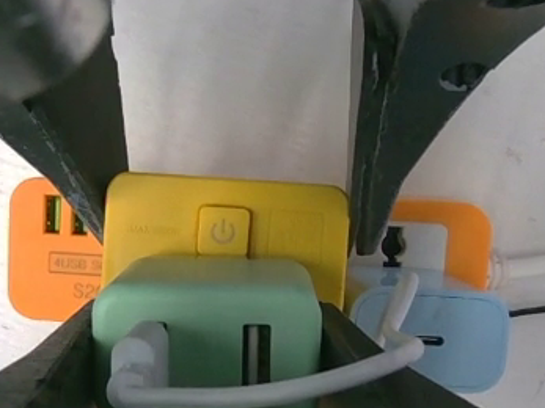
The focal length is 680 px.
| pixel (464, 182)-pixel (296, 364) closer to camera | pixel (296, 364) |
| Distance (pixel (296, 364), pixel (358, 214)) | 5.3 centimeters |
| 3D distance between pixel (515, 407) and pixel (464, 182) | 8.5 centimeters |
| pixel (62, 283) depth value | 21.0 centimeters |
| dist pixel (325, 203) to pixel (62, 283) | 9.5 centimeters |
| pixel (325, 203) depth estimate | 16.5 centimeters |
